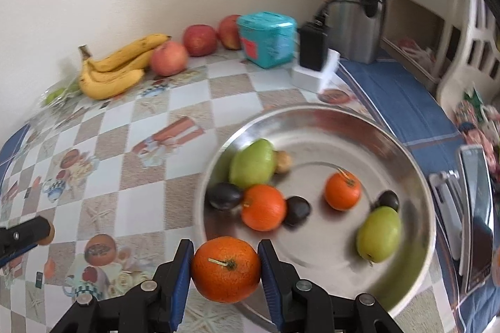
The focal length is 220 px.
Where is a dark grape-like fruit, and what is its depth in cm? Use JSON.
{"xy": [223, 195], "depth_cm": 18.0}
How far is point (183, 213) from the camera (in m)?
0.219
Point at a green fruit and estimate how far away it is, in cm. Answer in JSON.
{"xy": [379, 233], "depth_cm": 13.8}
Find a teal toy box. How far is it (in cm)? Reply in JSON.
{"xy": [266, 33], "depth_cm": 25.7}
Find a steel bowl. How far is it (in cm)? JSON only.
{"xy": [322, 139], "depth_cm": 22.6}
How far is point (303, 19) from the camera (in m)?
0.377
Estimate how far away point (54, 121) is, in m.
0.408
